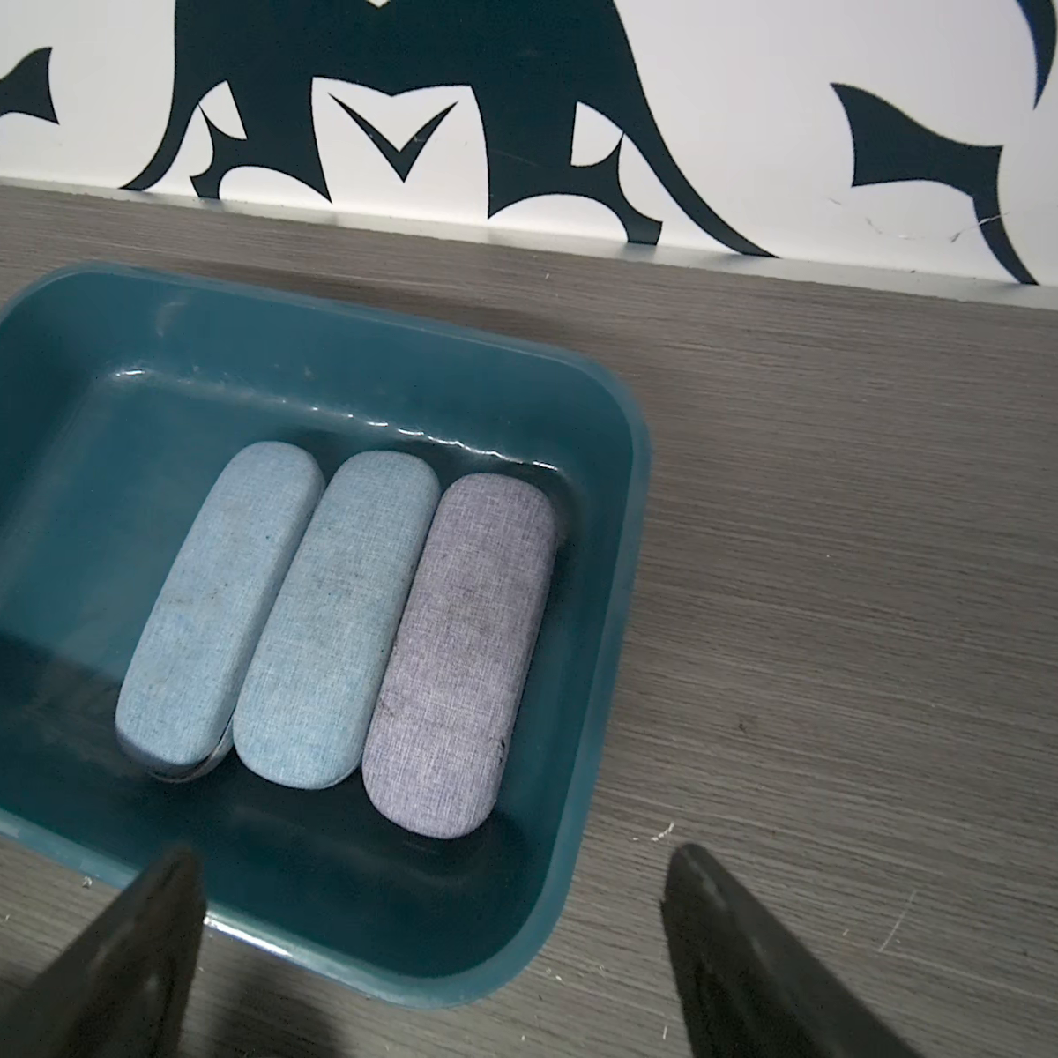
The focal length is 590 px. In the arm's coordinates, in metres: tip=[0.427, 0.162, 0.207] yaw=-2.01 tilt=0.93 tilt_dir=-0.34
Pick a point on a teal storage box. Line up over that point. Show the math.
Teal storage box: at (626, 569)
Spot straight below the gripper: (501, 857)
Error right in the image ~ 0.055 m
Error up in the image ~ 0.094 m
Image right, in the arm's axes = (cos(yaw), sin(yaw)) = (cos(-2.01), sin(-2.01)) = (-0.425, -0.905)
Image up, in the arm's axes = (-sin(yaw), cos(yaw)) = (0.905, -0.425)
Move = error right * image right + error up * image up = 0.055 * (-0.425, -0.905) + 0.094 * (0.905, -0.425) = (0.062, -0.090) m
New position = tip + move = (0.427, 0.162) + (0.062, -0.090) = (0.489, 0.072) m
Distance to move = sqrt(0.062**2 + (-0.090)**2) = 0.109 m
Lined up before the move (within 0.02 m)? 0.109 >= 0.02, so no
